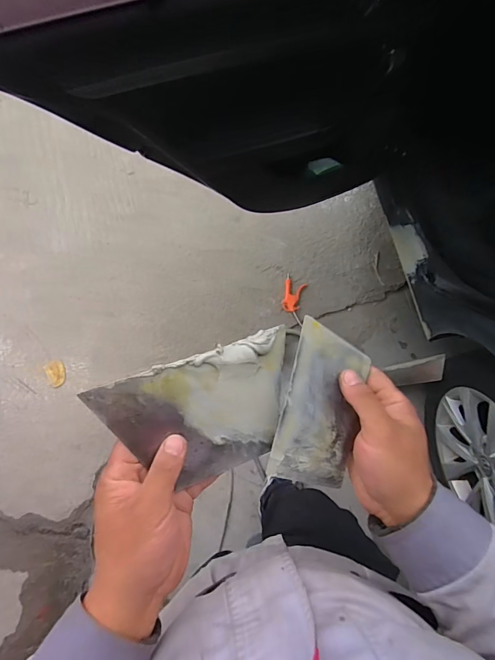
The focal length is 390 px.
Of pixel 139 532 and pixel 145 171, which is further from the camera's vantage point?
pixel 145 171

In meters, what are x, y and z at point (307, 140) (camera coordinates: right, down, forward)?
(0.156, -0.491, 0.992)

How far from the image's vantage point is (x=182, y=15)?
616mm

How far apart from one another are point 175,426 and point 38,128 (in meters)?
2.104

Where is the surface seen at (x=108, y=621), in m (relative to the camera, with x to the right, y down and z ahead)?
(-0.097, 0.203, 0.275)

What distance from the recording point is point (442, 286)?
1.126 m

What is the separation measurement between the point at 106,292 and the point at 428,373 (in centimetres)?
123.1

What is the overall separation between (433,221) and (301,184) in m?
0.478

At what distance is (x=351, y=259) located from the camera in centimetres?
163.1

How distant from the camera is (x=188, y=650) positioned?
295mm

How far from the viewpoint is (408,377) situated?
4.126 feet

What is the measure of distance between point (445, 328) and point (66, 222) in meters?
1.560

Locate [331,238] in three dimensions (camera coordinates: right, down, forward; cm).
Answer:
(36.6, -39.6, 166.8)

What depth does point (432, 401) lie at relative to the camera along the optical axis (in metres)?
1.245

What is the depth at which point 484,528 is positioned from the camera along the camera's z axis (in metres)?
0.305

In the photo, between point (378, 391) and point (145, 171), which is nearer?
point (378, 391)

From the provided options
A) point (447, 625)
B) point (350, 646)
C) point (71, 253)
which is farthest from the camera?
point (71, 253)

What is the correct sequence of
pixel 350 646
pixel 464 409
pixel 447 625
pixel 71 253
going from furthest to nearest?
pixel 71 253
pixel 464 409
pixel 447 625
pixel 350 646

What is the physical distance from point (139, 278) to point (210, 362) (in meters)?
1.351

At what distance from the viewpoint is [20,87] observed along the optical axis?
576mm

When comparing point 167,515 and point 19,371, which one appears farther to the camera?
point 19,371

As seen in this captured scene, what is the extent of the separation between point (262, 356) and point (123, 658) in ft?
0.789

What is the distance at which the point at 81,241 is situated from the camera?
1.676 metres
